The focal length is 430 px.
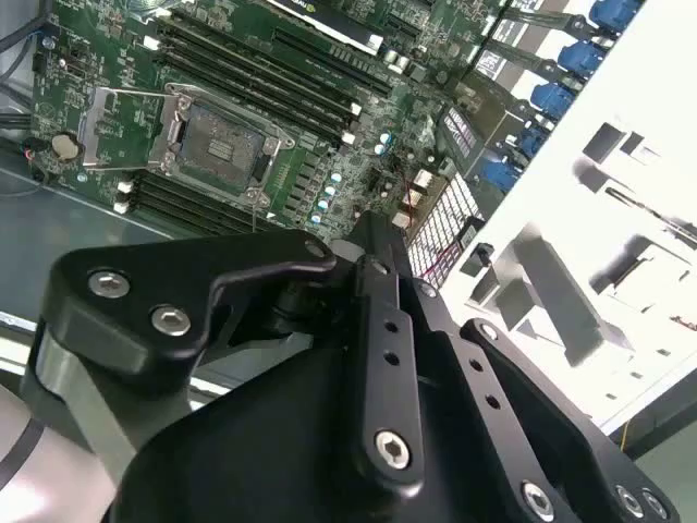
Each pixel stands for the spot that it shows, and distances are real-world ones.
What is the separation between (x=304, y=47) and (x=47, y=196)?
241 millimetres

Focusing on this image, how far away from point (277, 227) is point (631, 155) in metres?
0.285

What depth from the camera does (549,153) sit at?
0.598ft

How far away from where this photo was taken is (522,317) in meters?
0.388

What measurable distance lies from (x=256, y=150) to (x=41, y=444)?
1.097 ft

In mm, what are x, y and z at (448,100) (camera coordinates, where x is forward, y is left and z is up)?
(316, -74, 116)

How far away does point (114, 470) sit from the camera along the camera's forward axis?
6.5 cm

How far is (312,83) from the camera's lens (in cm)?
31.2

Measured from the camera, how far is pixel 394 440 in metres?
0.066

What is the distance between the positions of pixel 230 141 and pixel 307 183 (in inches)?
2.69

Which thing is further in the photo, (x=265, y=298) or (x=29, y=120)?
(x=29, y=120)

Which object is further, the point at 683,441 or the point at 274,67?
the point at 683,441

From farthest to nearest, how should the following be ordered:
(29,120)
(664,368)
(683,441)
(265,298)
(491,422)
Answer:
(683,441) → (664,368) → (29,120) → (265,298) → (491,422)

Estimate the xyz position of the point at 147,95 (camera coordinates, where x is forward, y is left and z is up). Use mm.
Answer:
(319, 148, 121)

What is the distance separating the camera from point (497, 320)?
44.3cm

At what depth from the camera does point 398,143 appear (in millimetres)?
335

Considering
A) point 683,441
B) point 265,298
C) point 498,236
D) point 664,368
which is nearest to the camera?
point 265,298

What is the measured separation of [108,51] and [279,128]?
5.16 inches

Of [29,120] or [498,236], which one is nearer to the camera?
[498,236]

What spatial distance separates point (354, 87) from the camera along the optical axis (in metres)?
0.313

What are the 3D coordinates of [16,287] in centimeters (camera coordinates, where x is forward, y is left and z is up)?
(27.3, 21.2, -1.8)

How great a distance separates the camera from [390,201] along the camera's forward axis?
0.360 metres

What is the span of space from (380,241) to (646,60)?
0.408ft
